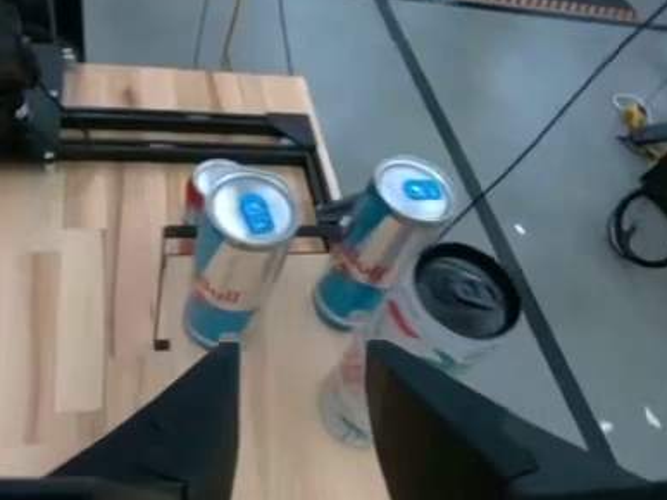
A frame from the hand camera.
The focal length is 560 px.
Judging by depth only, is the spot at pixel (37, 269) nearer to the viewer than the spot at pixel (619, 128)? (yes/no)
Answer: yes
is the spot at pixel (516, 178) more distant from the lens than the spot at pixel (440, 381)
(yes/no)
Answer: yes
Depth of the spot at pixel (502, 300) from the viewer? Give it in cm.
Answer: about 28 centimeters
